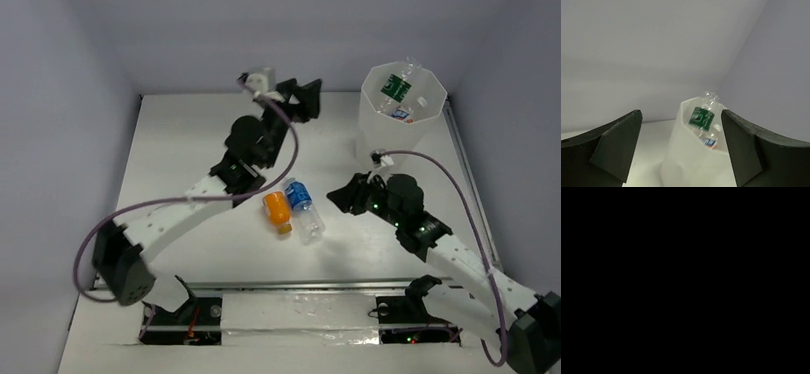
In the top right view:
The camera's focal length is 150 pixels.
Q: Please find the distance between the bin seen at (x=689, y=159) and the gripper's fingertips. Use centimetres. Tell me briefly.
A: Estimated at 25.6 cm.
